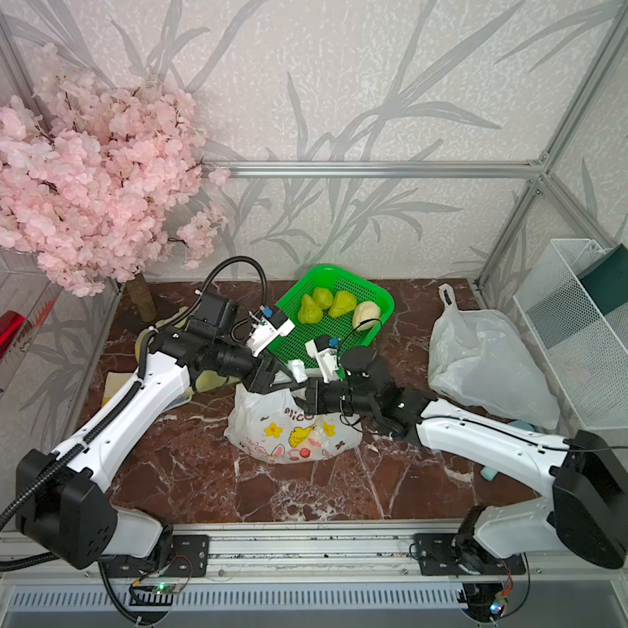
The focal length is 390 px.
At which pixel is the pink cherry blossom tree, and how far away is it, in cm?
(96, 183), 73.2 cm
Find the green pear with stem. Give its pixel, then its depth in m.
(309, 313), 1.071 m
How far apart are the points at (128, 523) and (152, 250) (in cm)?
58.4
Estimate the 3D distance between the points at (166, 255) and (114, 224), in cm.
19.2
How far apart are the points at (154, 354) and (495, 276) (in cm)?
109.7
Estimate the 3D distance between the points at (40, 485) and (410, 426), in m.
0.472
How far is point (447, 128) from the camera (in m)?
0.910
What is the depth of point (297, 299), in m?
1.100
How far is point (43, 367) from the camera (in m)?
0.920
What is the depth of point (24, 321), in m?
0.670
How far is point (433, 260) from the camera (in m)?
1.225
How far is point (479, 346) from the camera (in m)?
0.981
